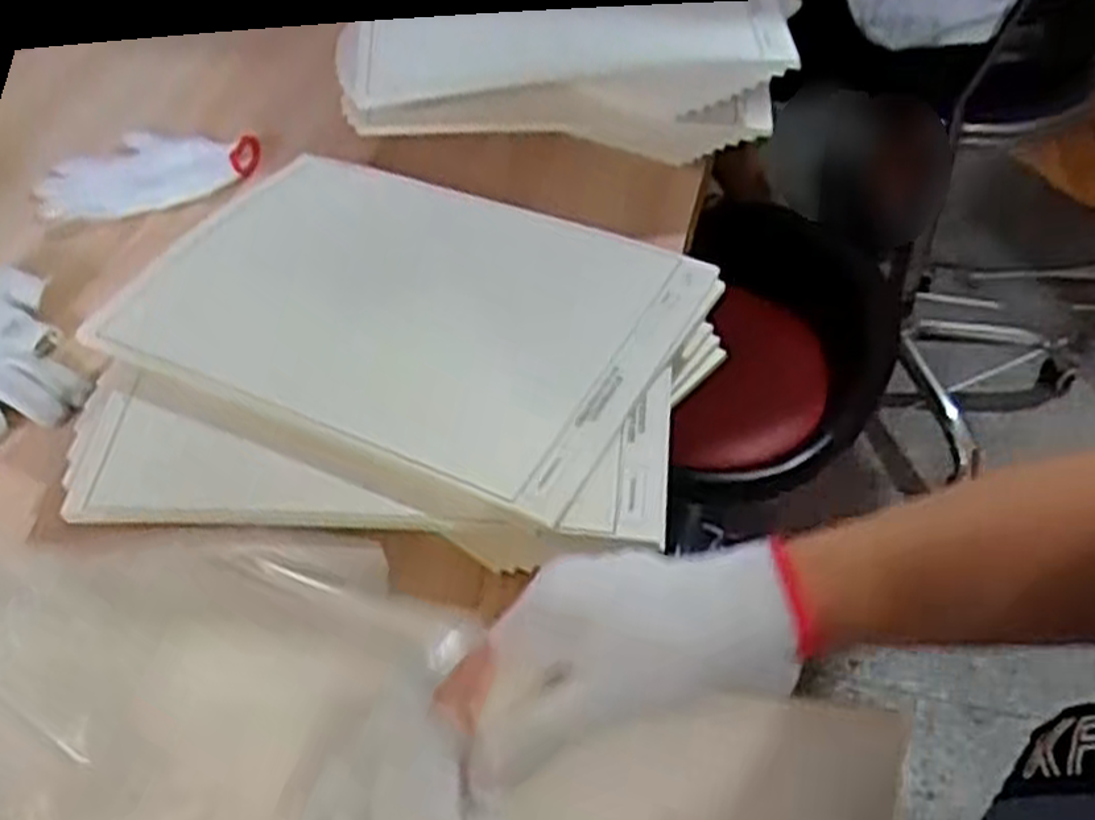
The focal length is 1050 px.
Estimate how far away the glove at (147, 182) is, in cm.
94.0
